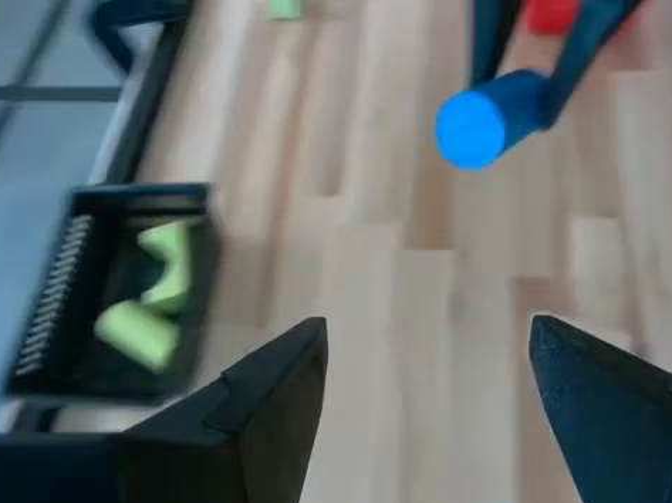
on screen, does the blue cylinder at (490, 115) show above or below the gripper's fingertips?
above
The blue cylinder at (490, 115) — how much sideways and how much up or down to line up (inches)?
right 1.0 / up 1.9
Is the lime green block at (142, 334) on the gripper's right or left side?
left
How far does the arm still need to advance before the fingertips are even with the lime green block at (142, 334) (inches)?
7.3
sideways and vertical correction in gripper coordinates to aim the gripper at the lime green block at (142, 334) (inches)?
left 7.4 / down 4.1
